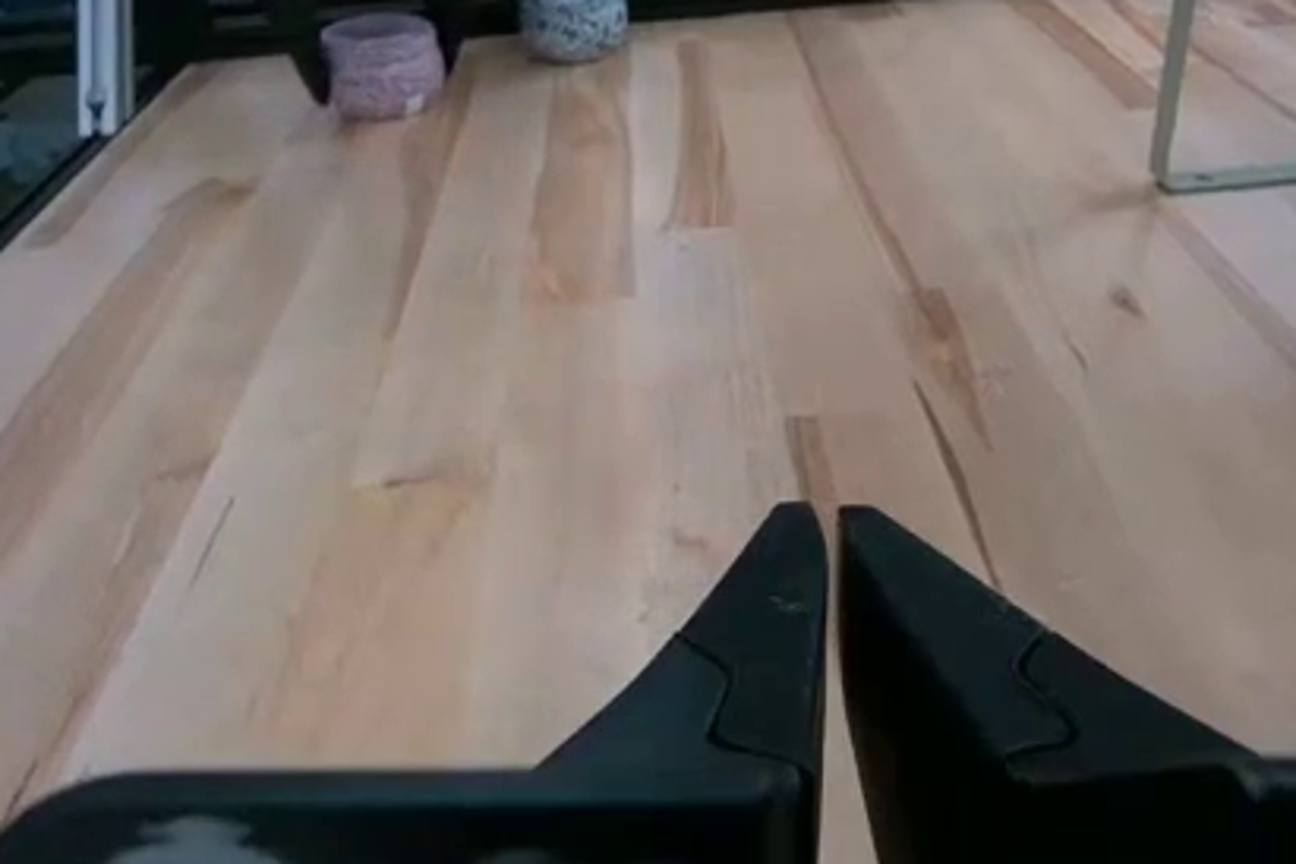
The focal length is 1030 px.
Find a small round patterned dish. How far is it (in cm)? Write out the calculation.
Position in the image: (569, 1)
Endpoints: (521, 17), (625, 17)
Size in pixels = 625 − 521 = 104 px
True size ≈ 5.9 cm
Depth = focal length × true size ÷ size in pixels = 1030 × 5.9 ÷ 104 = 58.4 cm
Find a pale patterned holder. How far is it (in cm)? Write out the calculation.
Position in the image: (386, 61)
Endpoints: (331, 75), (440, 57)
Size in pixels = √((440 − 331)² + (75 − 57)²) = 110 px
True size ≈ 5.5 cm
Depth = focal length × true size ÷ size in pixels = 1030 × 5.5 ÷ 110 = 51.5 cm
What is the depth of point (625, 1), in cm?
63.2
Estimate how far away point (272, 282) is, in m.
0.402
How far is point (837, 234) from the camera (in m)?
0.409
